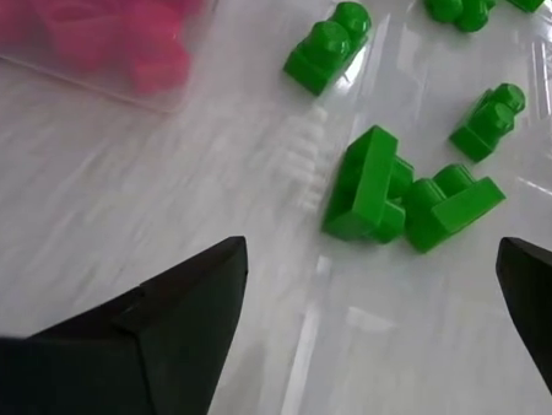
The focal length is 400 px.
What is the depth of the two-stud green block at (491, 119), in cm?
30.7
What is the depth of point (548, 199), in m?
0.335
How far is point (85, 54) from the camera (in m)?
0.203
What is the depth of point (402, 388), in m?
0.209
